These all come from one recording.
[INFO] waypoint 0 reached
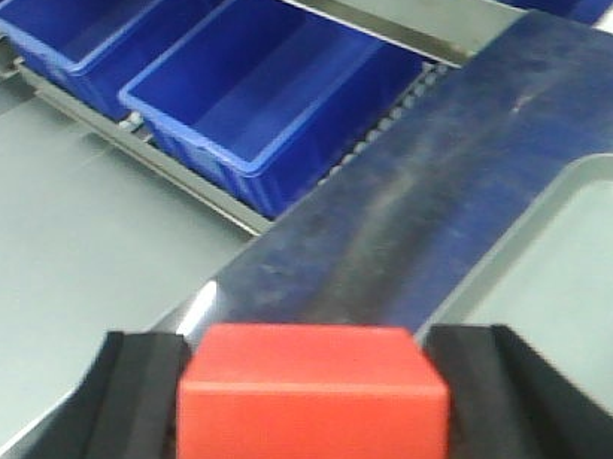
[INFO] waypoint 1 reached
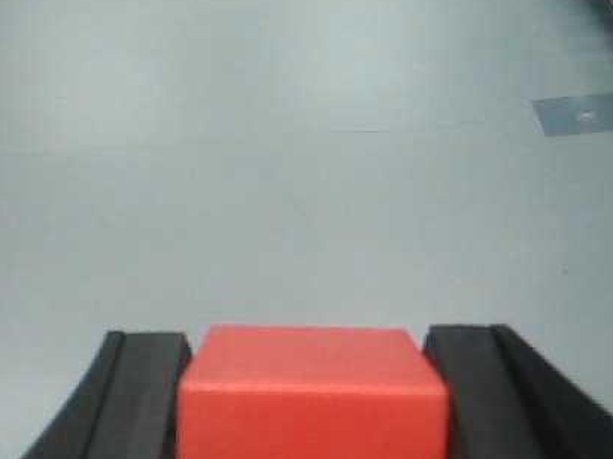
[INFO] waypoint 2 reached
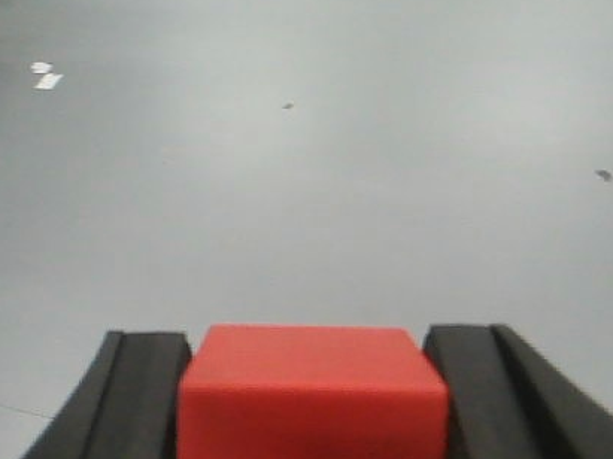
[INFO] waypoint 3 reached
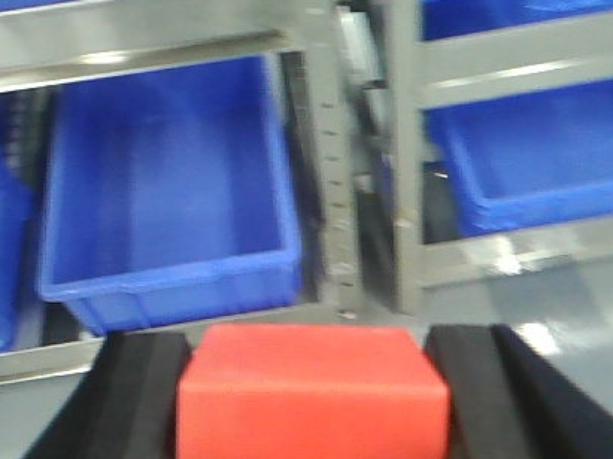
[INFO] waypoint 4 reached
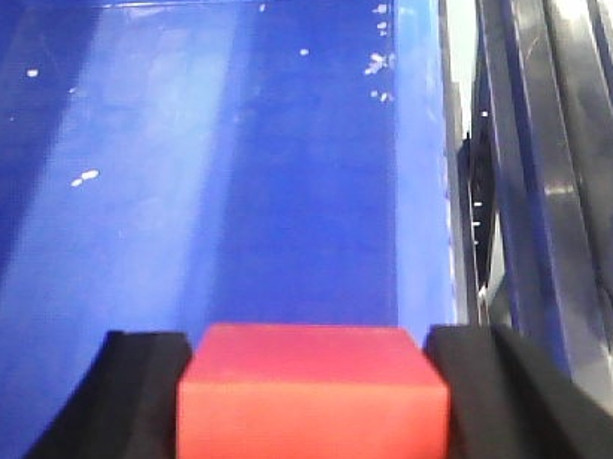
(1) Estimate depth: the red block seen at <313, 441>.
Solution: 0.091 m.
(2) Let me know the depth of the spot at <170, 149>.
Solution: 0.517 m.
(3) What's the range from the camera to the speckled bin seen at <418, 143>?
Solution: 0.281 m.
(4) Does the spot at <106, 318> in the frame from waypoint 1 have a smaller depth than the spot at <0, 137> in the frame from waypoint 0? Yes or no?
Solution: Yes.
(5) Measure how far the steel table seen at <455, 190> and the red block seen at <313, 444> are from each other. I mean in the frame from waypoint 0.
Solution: 0.366 m.
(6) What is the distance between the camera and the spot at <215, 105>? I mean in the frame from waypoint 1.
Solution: 1.775 m.
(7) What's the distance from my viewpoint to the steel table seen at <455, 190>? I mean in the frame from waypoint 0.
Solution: 0.442 m.
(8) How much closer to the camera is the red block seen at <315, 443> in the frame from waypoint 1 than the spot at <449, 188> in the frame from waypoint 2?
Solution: 1.402 m.
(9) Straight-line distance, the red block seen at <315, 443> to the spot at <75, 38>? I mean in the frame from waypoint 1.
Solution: 2.147 m.
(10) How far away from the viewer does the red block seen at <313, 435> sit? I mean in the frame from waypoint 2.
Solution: 0.097 m.
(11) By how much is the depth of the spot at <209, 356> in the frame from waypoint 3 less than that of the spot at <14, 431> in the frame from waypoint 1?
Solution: 1.128 m.
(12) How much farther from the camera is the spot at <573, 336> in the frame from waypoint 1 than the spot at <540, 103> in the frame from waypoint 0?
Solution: 0.813 m.
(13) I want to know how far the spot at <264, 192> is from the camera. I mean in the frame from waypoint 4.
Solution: 0.486 m.
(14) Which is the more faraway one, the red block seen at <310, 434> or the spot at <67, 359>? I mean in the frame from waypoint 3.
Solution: The spot at <67, 359>.
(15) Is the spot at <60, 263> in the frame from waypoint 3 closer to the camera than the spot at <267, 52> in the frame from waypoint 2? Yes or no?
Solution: Yes.
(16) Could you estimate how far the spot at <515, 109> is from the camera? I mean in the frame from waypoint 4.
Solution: 0.527 m.
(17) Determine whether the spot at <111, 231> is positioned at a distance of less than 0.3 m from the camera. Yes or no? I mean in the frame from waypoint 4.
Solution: No.
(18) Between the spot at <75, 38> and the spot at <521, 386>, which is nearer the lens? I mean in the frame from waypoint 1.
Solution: The spot at <521, 386>.
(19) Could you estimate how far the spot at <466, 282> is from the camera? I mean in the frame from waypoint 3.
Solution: 1.320 m.
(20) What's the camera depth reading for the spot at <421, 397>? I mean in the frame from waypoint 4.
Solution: 0.092 m.
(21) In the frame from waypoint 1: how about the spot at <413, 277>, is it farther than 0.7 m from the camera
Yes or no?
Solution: Yes.
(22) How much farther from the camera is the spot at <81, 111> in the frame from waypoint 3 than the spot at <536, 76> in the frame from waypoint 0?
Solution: 0.814 m.
